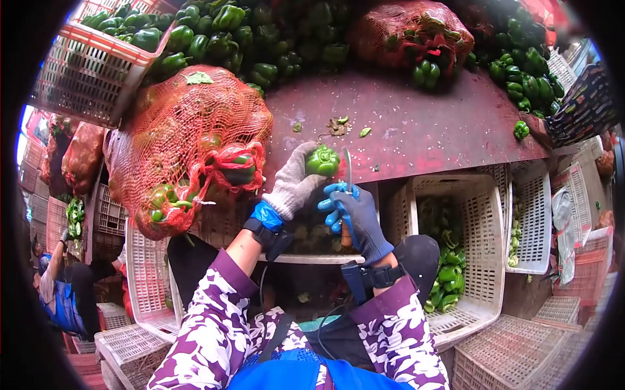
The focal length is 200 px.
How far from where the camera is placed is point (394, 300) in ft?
0.861

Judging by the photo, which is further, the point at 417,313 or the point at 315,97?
the point at 315,97

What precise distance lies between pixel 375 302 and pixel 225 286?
245 millimetres

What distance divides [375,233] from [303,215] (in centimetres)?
38.5

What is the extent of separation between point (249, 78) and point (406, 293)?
25.58 inches

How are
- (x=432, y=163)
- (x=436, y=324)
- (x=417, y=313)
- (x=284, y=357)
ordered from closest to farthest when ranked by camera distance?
(x=417, y=313) → (x=284, y=357) → (x=432, y=163) → (x=436, y=324)

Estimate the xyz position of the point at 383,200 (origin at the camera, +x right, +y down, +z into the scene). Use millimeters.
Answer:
(234, 40, 750)

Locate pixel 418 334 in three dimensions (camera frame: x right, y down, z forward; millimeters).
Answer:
(151, 227, 228)

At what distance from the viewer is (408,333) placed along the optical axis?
234mm

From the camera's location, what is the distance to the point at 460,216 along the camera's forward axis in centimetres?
68.6

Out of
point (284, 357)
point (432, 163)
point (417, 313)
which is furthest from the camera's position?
point (432, 163)

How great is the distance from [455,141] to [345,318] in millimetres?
515

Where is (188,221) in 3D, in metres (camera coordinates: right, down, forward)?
(-0.246, 0.056, 0.303)

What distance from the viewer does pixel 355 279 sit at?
30.6cm

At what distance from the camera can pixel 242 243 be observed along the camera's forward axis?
0.319m

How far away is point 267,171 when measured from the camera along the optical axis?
1.560 feet

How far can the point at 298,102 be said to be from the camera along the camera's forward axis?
524 millimetres

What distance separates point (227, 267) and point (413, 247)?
31.9cm

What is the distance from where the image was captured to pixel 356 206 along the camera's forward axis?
1.020 feet

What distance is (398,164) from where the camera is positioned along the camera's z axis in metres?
0.441

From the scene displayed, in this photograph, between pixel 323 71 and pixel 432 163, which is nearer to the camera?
pixel 432 163

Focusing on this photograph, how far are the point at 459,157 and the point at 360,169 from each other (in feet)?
0.914

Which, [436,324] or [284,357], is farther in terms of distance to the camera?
[436,324]
